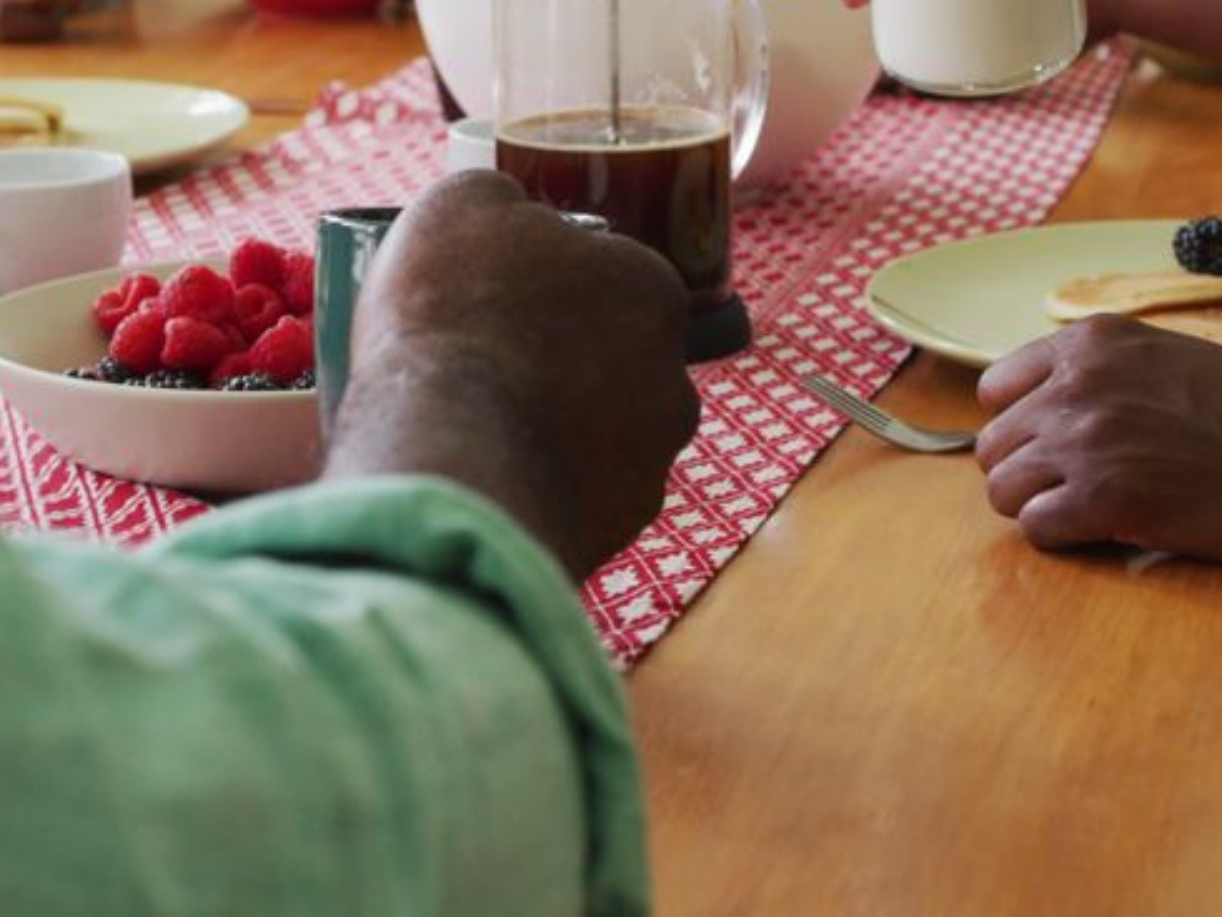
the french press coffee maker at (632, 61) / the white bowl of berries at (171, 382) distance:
0.3 m.
